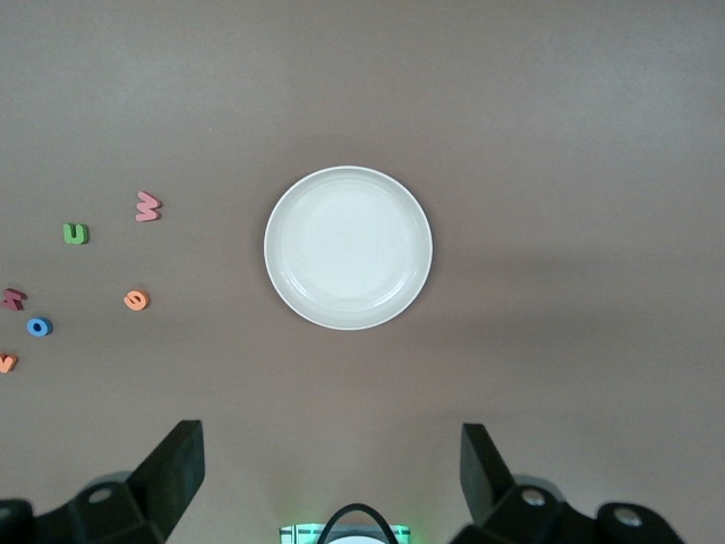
- pixel (478, 60) further than 90 cm from cam
Write 1 for yes and 0 for no.
- 0
- Distance, pixel (612, 246) to pixel (478, 60) in cm? Reply in plain English.
- The distance is about 28.1 cm.
- please estimate depth for pixel (392, 292)
Measure in cm. Reply in plain English.
- Pixel (392, 292) sits about 54.9 cm away.
